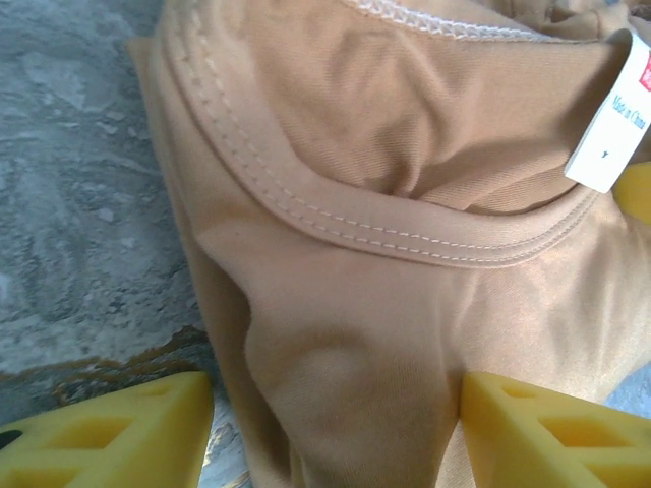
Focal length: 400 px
What's the vertical misalignment between the gripper heading and the white tag, seen in the wrist cam?

up by 0.06 m

